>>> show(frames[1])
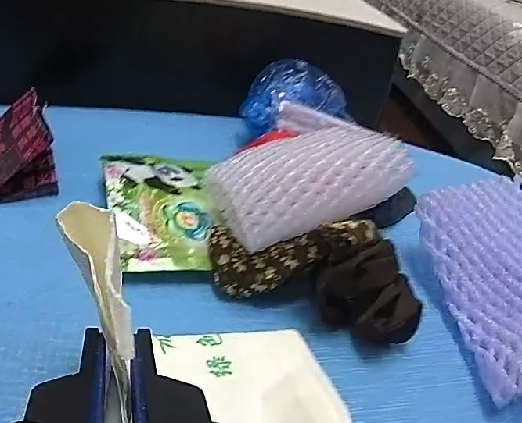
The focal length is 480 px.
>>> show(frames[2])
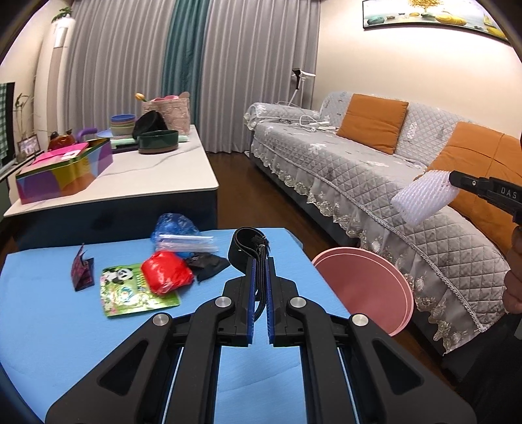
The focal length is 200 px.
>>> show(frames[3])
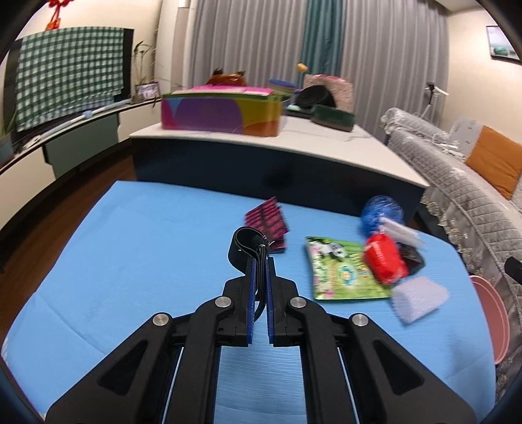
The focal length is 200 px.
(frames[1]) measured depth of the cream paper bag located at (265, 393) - 17.3cm
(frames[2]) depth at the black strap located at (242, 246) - 13.1cm
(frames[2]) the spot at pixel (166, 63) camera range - 140.2cm
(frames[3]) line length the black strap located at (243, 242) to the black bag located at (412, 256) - 25.8cm
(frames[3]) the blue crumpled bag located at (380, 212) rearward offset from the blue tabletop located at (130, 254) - 5.0cm
